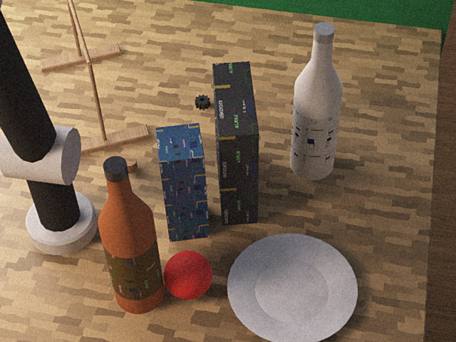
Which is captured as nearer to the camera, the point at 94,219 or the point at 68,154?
the point at 68,154

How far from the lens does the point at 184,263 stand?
1.154 m

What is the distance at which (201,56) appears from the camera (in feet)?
5.108

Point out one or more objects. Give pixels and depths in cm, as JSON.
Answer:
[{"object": "box", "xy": [183, 181], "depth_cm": 115.3}, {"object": "bottle", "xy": [316, 110], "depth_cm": 121.4}]

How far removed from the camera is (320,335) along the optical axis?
44.62 inches

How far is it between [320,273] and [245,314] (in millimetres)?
142

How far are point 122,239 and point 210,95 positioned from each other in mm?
519

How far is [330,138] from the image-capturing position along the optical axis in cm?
127.3

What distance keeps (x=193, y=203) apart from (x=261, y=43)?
50.6cm

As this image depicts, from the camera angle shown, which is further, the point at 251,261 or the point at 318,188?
the point at 318,188

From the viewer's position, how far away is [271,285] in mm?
1203

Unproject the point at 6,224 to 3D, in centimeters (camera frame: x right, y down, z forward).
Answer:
(-36.7, 8.8, 129.4)

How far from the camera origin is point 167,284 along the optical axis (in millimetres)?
1163

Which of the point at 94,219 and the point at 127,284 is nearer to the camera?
the point at 127,284

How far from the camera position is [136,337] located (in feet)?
3.784

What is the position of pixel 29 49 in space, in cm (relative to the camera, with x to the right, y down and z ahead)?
(-40.3, -24.6, 158.1)

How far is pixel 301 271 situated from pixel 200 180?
8.67 inches

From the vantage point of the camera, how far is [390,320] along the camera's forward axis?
1163 millimetres
